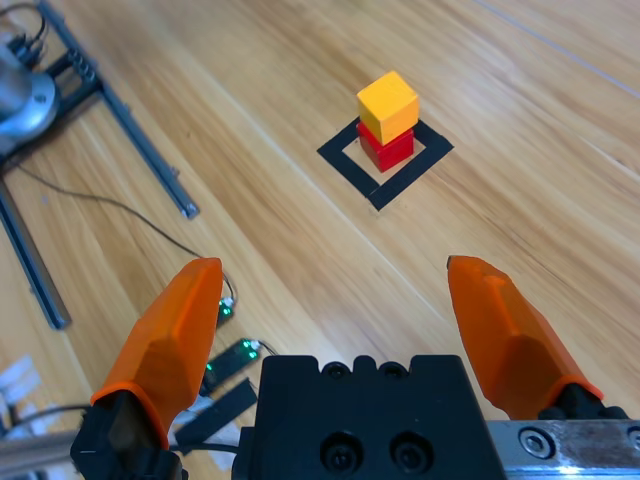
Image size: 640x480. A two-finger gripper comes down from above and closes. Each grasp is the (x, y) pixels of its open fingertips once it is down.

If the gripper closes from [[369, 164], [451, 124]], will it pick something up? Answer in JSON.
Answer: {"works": false, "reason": "slips"}

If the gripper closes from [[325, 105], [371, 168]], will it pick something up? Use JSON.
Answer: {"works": false, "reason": "misses"}

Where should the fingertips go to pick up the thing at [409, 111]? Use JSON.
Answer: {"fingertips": [[359, 153], [412, 81]]}

